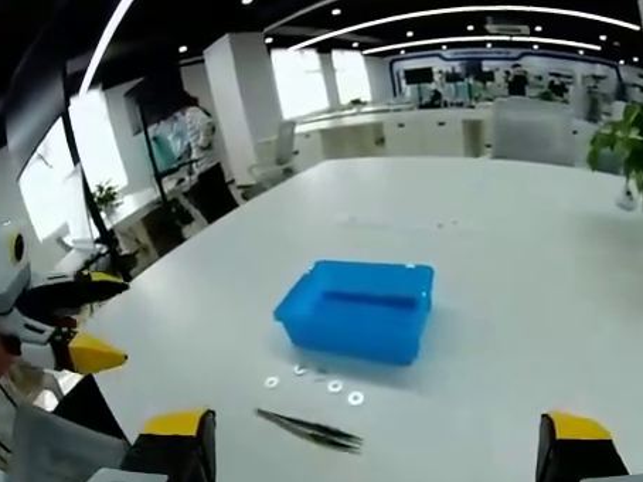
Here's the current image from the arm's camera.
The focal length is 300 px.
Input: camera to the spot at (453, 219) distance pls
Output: 55.3 cm or so.
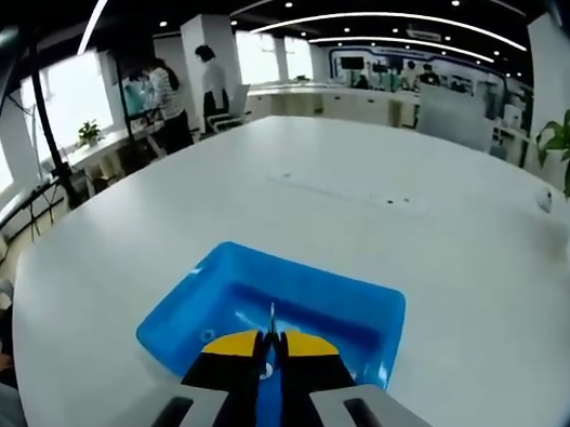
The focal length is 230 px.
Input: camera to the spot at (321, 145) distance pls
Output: 58.7 cm or so.
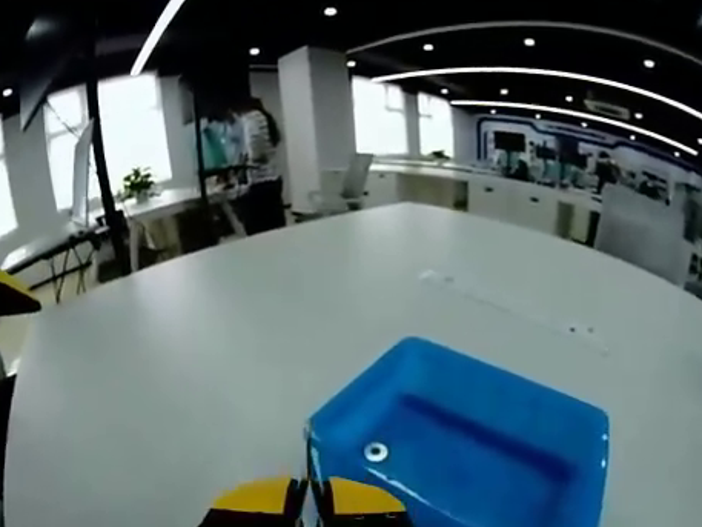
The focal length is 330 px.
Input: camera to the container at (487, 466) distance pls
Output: 17.4 cm or so.
